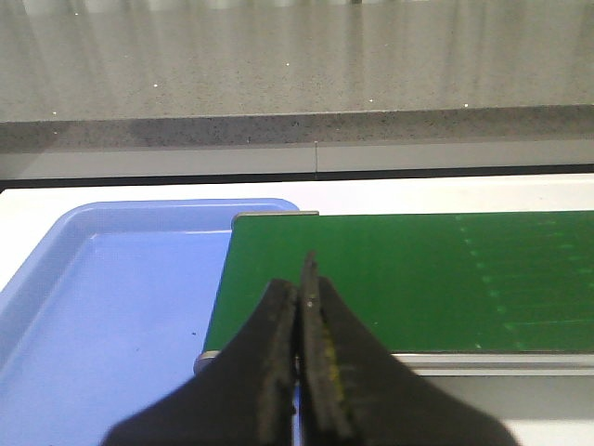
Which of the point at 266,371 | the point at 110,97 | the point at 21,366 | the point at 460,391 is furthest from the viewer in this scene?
the point at 110,97

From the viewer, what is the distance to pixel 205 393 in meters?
0.062

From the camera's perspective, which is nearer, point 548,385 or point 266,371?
point 266,371

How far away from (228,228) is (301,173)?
140 mm

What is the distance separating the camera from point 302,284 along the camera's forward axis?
0.351ft

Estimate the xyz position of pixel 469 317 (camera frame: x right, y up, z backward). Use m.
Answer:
(0.116, -0.076, -0.311)

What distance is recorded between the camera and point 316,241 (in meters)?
0.387

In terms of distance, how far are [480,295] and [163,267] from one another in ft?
0.977

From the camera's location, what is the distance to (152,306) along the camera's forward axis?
41.9 centimetres

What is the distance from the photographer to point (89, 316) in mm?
411

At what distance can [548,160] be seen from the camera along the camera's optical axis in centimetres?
57.7

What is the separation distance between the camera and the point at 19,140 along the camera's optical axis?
0.571m

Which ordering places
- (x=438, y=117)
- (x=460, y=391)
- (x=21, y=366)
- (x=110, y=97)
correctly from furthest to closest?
(x=110, y=97)
(x=438, y=117)
(x=21, y=366)
(x=460, y=391)

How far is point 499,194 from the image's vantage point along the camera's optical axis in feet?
1.795

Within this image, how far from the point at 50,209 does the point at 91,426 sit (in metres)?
0.320

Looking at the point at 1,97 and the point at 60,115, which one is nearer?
the point at 60,115

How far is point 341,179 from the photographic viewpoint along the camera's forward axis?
0.601 meters

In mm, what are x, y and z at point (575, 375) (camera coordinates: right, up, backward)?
(178, -110, -296)

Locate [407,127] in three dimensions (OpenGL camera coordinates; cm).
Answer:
(13.3, 9.3, -55.5)

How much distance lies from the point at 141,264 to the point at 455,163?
394mm

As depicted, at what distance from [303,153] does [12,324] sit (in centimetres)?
35.4

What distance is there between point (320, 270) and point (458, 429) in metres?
0.300

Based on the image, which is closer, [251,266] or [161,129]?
[251,266]
